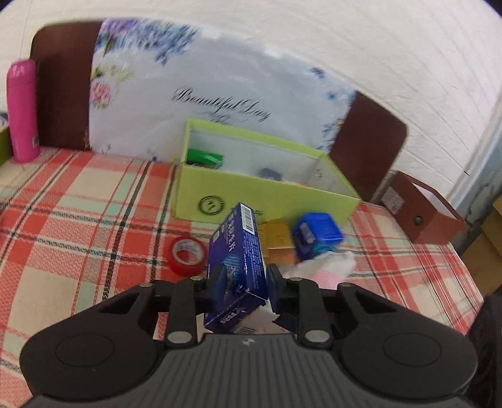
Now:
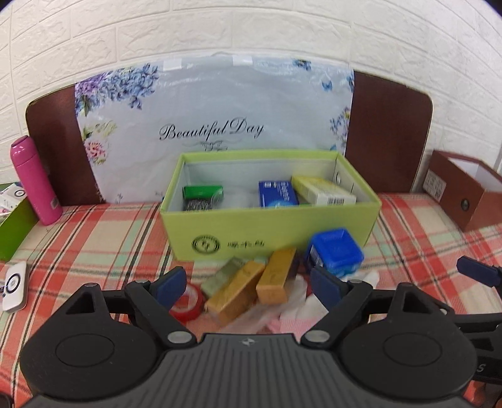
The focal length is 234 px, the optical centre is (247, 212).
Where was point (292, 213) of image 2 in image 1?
[295, 191]
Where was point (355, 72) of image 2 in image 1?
[356, 92]
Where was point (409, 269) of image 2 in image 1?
[370, 260]
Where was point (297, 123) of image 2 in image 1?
[297, 119]
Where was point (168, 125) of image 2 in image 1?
[186, 88]
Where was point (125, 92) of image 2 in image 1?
[155, 44]
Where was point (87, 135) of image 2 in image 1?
[98, 75]
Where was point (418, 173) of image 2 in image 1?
[380, 187]
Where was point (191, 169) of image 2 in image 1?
[195, 135]
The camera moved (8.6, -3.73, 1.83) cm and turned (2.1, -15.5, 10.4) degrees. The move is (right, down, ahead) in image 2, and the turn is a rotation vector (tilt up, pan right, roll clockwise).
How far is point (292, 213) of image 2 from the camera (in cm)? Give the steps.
Match in image 1: (295, 191)
Lens distortion: small
Without the rotation = (295, 191) rotated by (-2.1, 15.5, -10.4) degrees = (362, 183)
Disparity in x = 362 − 292 = 70 px
Pixels from centre = 362 − 247 = 115 px
Depth = (focal length × move right − pixels from centre × move ahead) ÷ disparity = (234 × 8.6 − 115 × 1.83) ÷ 70 = (2012.4 − 210.45) ÷ 70 = 1801.95 ÷ 70 = 25.7 cm
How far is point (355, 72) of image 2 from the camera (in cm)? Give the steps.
Match in image 1: (356, 92)
Lens distortion: too large to triangulate
Depth ≈ 30.5 cm
